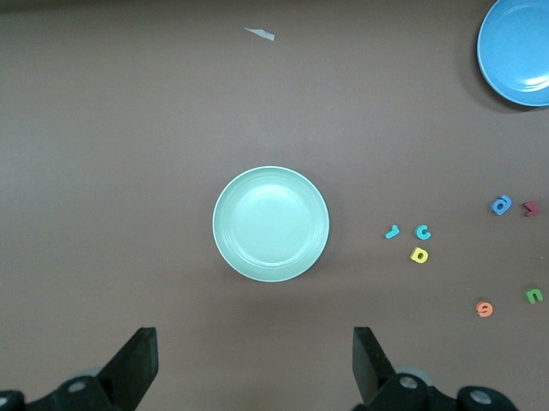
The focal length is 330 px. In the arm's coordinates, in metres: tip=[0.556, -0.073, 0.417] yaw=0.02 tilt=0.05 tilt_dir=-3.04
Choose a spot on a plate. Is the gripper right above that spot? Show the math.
Plate: at (271, 222)
Where the gripper would land: (282, 222)
Offset right in the picture ≈ -0.020 m
Offset up in the picture ≈ 0.001 m
Picture right, in the arm's axes = (cos(yaw), sin(yaw)) = (cos(0.02), sin(0.02)) = (1.000, 0.020)
Picture up, in the arm's axes = (-sin(yaw), cos(yaw)) = (-0.020, 1.000)
Move = offset right × picture right + offset up × picture up = -0.020 × (1.000, 0.020) + 0.001 × (-0.020, 1.000) = (-0.020, 0.001) m
Goal = tip + move = (0.556, -0.073) + (-0.020, 0.001) = (0.536, -0.072) m
Distance to move = √((-0.020)² + 0.001²) = 0.02002 m
Lined up (within 0.02 m)? 0.02002 ≥ 0.02, so no
